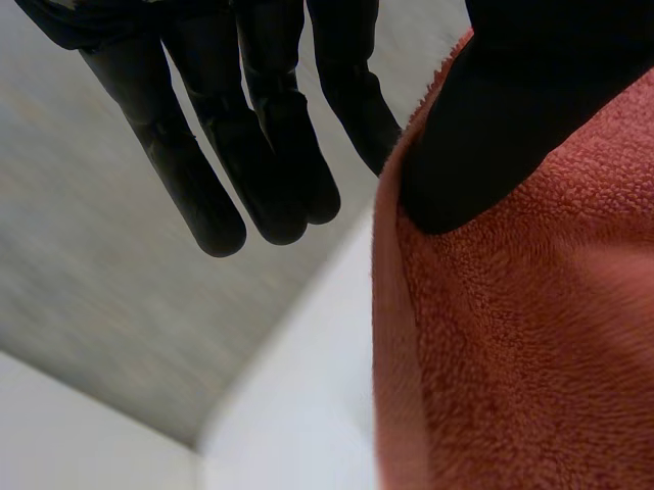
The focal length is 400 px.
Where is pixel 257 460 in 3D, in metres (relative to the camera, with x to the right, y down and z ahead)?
(-0.077, 0.231, 0.432)

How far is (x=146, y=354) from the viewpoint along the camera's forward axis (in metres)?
0.571

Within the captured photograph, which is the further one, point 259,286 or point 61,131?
point 259,286

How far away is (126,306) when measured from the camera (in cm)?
55.5

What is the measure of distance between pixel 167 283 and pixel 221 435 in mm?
223

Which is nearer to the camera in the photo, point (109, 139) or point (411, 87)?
point (109, 139)

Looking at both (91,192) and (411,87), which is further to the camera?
(411,87)

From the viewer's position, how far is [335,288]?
22.01 inches

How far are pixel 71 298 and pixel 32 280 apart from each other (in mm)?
50

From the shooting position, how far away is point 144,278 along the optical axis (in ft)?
1.833

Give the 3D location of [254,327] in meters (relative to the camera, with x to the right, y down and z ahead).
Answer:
(-0.113, 0.122, 0.621)

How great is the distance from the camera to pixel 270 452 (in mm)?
423

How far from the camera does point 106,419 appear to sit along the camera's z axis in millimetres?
513

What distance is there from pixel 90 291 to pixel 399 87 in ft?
1.830

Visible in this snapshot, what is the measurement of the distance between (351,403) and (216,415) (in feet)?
1.043

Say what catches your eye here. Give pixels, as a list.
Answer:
- terry cloth [532, 347]

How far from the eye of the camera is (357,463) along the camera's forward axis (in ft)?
1.038

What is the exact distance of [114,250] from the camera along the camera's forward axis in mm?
542
